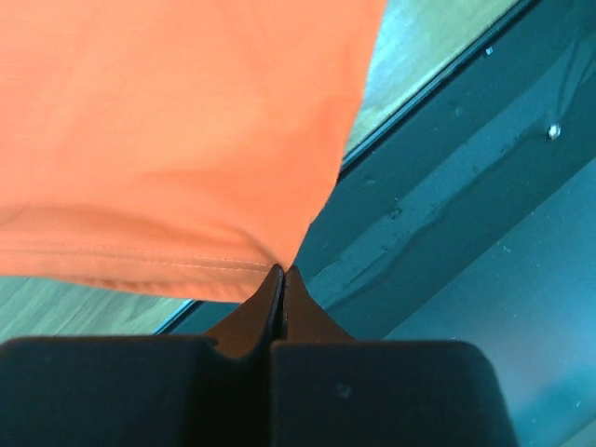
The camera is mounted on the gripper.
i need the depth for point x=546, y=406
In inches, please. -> It's about 15.0 in away.
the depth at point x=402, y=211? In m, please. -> It's 0.243 m away.
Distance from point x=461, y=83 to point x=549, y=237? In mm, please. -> It comes to 152 mm.
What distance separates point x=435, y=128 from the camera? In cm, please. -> 22.6 cm from the camera.
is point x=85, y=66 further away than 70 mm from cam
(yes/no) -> yes
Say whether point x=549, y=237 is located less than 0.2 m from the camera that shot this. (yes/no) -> no
